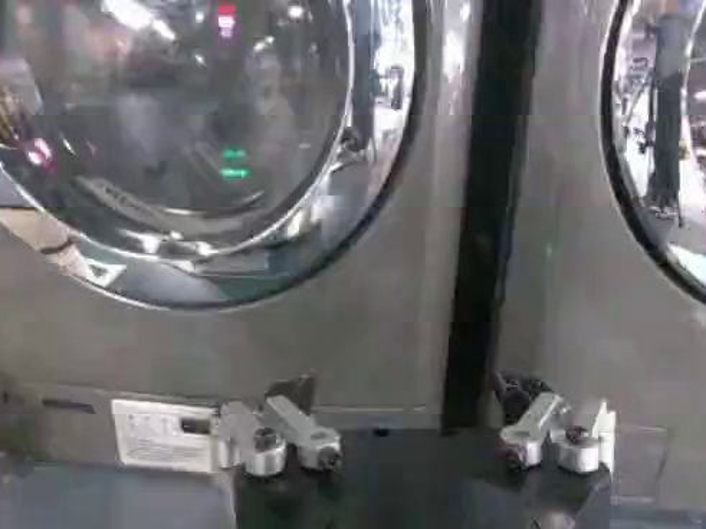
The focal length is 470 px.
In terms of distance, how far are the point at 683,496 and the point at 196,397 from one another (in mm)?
815

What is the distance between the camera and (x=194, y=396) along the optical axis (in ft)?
2.434

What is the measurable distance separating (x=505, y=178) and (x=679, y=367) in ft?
1.321

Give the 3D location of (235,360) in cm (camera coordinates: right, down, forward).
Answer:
(-17.8, 14.6, 72.5)

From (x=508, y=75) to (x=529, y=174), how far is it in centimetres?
13.9

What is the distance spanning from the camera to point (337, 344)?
0.717 meters

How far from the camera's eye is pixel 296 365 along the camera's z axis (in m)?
0.726

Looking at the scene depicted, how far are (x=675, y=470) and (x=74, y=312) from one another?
0.977 metres

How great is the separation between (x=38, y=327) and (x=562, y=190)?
79.2 centimetres

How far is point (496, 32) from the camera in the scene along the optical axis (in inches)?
24.11

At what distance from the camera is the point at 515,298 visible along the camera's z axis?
682 mm

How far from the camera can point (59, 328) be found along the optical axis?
722 millimetres

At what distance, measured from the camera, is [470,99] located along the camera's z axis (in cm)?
60.9

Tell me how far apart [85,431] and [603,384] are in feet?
2.719

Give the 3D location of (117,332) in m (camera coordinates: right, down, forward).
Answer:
(-0.351, 0.102, 0.719)

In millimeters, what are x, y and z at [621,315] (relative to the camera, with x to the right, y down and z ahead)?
(408, 77, 682)

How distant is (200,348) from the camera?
72.1 cm

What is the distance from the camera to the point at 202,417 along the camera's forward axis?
739 millimetres
